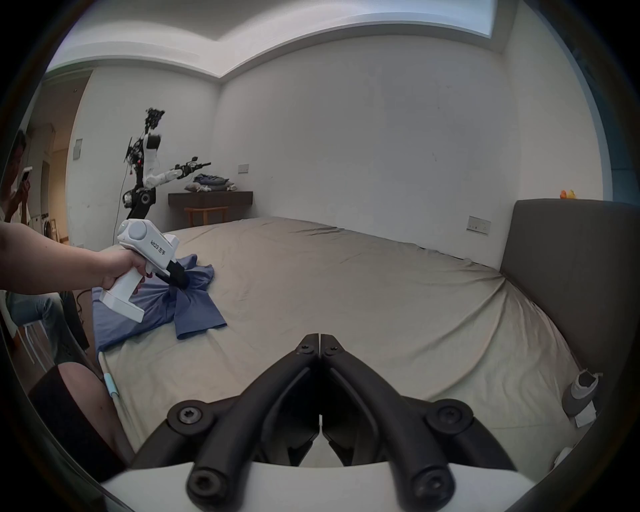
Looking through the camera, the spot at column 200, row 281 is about 445 millimeters away.
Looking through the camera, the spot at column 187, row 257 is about 575 millimeters away.
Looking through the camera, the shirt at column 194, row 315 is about 334 millimeters away.
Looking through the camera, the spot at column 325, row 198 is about 1457 millimeters away.
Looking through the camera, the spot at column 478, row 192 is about 913 millimeters away.
